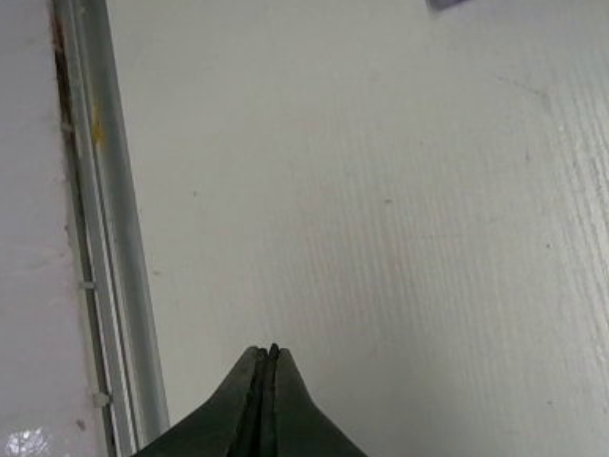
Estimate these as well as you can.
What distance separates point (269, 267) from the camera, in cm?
Estimated at 30.3 cm.
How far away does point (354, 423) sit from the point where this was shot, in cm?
Roughly 27.6 cm.
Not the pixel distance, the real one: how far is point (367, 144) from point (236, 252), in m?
They're about 0.083 m apart.
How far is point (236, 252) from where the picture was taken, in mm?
Approximately 310 mm.
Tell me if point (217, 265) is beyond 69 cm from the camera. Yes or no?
No.
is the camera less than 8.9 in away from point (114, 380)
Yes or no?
No.
